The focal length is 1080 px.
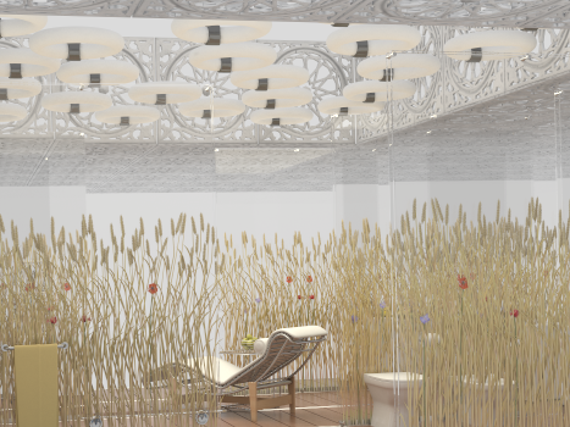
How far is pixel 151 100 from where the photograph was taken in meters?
7.40

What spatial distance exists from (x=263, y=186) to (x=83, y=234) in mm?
4438

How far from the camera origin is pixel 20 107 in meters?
7.14

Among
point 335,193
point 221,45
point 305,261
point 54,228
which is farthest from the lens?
point 305,261

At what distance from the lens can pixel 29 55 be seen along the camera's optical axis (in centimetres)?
847

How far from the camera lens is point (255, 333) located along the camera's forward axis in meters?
11.4

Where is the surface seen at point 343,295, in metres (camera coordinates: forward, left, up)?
(9.03, -0.48, -0.69)

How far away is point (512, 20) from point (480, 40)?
1.79 meters

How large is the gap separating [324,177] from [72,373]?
511cm

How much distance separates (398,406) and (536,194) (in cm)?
156

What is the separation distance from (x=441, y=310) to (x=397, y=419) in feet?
2.31

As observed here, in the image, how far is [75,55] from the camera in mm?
8358

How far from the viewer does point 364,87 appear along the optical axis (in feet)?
34.5

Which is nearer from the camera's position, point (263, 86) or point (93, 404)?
point (93, 404)

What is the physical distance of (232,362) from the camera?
11.3 m

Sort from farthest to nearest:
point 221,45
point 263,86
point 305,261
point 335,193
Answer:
point 305,261 > point 263,86 > point 335,193 > point 221,45

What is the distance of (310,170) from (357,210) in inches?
102

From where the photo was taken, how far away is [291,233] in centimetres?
1154

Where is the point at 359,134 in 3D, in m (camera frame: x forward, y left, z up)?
(9.15, -0.61, 0.65)

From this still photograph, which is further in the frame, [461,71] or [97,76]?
[97,76]

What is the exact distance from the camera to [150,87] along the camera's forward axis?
24.3 ft

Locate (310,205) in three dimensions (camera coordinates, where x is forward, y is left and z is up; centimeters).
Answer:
(1162, -27, 8)

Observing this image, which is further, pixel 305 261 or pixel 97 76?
pixel 305 261
